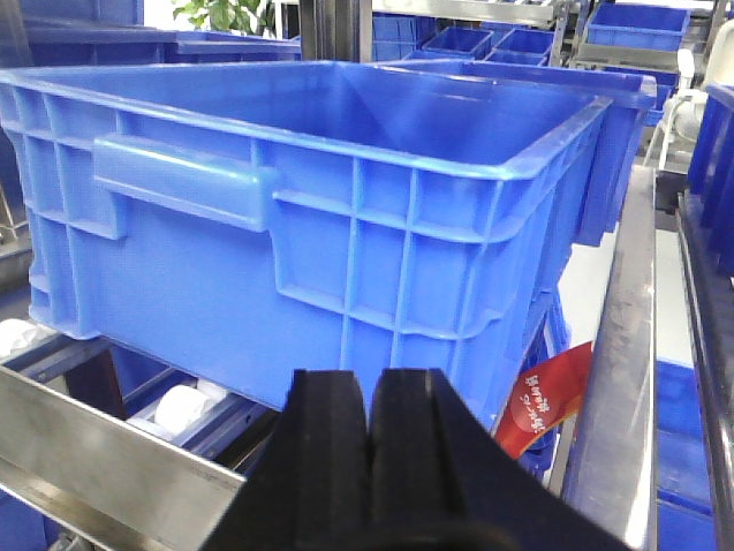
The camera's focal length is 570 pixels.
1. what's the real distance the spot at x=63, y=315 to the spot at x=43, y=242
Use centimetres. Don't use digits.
five centimetres
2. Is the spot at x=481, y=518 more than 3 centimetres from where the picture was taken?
yes
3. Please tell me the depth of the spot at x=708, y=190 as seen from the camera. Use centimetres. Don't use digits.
seventy-two centimetres
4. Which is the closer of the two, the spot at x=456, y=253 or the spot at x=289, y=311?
the spot at x=456, y=253
